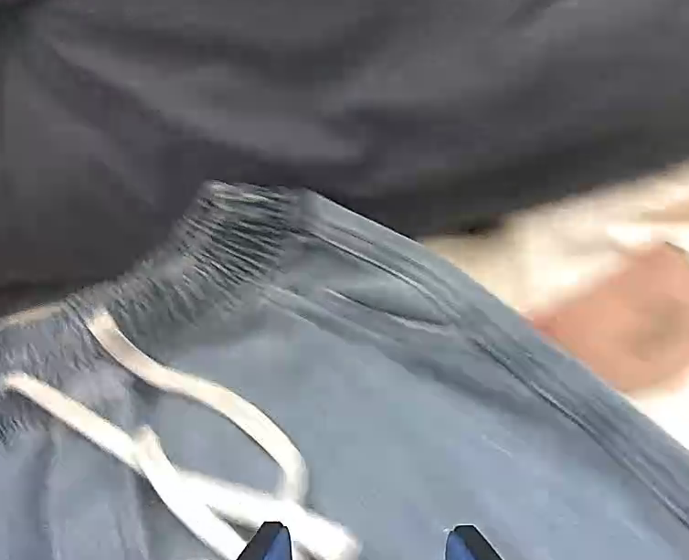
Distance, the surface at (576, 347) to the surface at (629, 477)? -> approximately 2.9 in
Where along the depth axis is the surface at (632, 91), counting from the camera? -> approximately 11.8 in
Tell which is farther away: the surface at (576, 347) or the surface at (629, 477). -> the surface at (576, 347)
